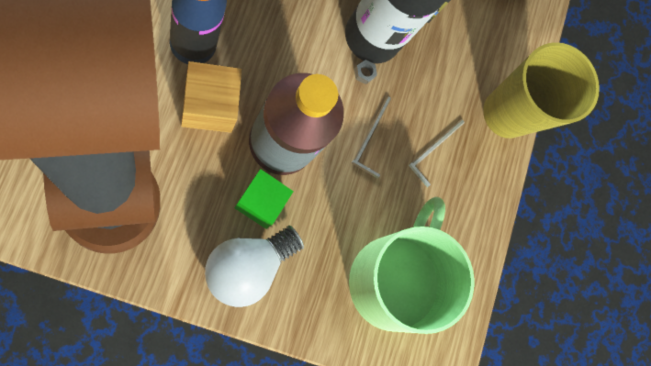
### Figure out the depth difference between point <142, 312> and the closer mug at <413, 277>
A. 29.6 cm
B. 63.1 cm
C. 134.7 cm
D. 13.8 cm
B

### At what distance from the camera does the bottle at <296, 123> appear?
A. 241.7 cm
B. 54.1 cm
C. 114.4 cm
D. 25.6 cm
B

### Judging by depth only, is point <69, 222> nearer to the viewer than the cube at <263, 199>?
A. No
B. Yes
B

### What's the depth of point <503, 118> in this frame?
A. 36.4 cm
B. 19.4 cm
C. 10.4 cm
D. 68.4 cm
D

